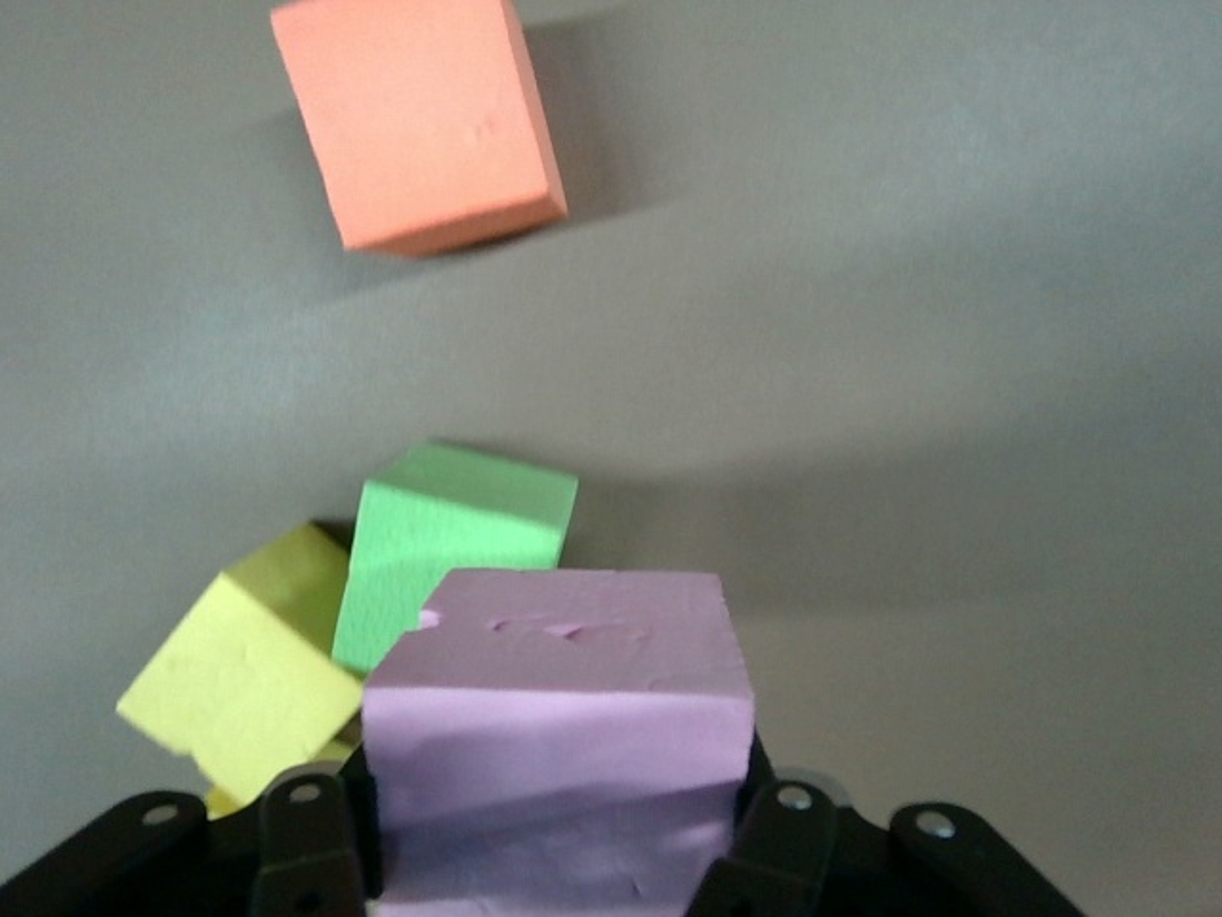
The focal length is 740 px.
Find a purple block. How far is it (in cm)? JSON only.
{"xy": [558, 696], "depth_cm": 11.7}
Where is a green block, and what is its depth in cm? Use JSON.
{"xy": [447, 507], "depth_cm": 21.8}
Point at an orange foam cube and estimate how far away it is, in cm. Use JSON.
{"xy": [417, 94], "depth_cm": 19.4}
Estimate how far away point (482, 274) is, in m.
0.26
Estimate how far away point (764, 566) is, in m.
0.28
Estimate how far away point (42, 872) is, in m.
0.09
